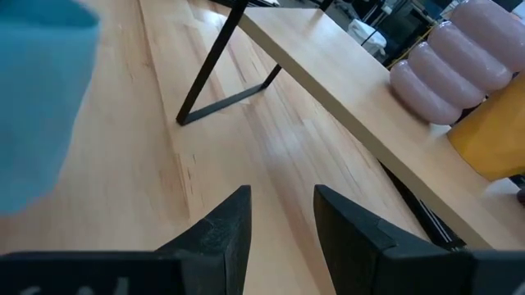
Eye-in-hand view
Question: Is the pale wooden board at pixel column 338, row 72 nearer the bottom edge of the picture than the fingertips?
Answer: No.

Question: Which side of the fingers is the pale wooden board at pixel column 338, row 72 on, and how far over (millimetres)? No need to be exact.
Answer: 61 mm right.

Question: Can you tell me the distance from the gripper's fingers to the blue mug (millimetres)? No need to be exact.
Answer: 151 mm.

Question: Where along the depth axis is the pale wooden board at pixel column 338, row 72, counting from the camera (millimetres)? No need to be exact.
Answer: 245 mm.

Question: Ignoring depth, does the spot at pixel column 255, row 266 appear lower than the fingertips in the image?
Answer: Yes.

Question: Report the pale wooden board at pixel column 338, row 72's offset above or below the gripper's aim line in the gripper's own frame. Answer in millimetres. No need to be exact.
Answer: 36 mm up.

